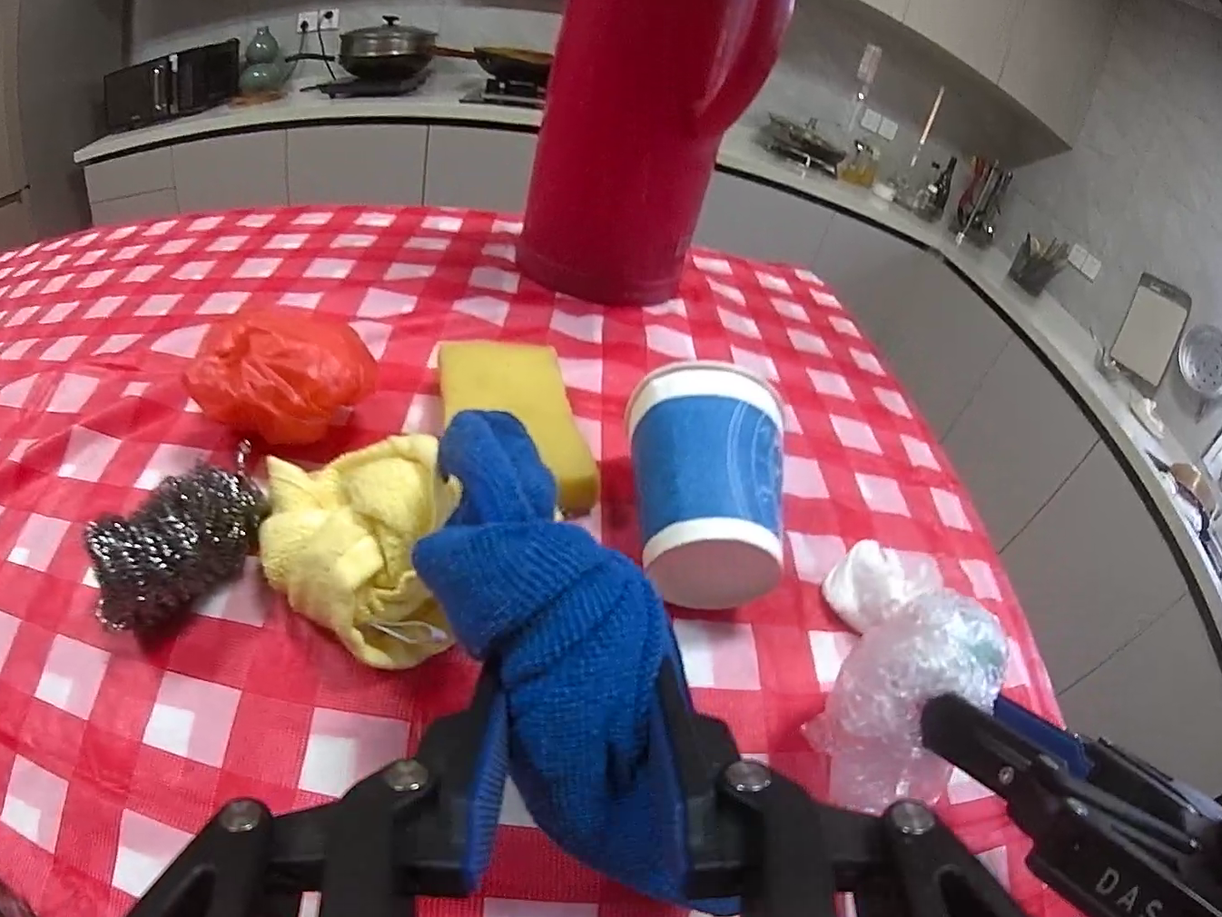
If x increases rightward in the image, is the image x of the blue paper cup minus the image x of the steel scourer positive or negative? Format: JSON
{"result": "positive"}

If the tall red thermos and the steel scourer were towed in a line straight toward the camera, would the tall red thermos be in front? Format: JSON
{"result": "no"}

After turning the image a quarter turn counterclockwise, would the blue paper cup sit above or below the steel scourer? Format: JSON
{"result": "above"}

